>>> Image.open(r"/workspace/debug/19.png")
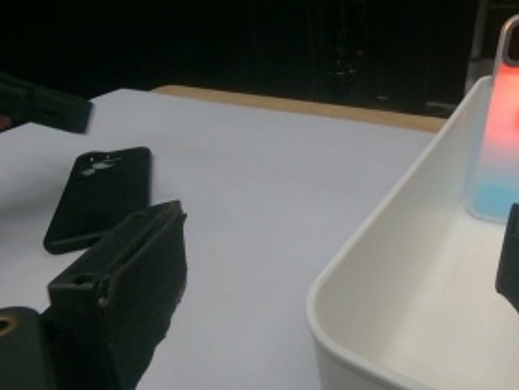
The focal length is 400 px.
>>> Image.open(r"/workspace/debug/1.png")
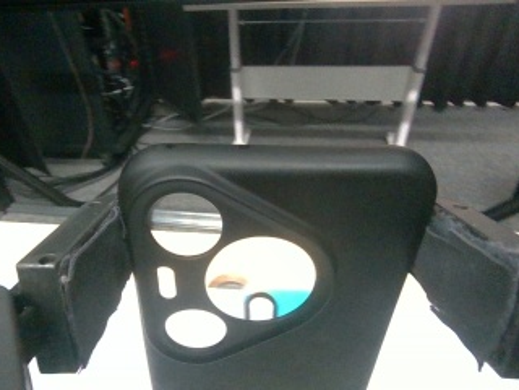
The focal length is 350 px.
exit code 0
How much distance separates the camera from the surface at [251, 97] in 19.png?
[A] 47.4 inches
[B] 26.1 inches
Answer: [B]
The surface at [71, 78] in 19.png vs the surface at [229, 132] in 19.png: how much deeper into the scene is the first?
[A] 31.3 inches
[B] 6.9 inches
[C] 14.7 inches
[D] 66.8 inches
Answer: [A]
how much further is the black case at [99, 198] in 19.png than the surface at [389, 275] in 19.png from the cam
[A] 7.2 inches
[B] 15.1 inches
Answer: [A]
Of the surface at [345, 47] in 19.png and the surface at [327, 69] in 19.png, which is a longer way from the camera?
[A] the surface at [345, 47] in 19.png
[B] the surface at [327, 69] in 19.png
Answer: [A]
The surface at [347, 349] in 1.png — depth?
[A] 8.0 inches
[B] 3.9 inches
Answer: [B]
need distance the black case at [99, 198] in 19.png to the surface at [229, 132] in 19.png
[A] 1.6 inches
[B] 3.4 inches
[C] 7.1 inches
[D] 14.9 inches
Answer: [C]
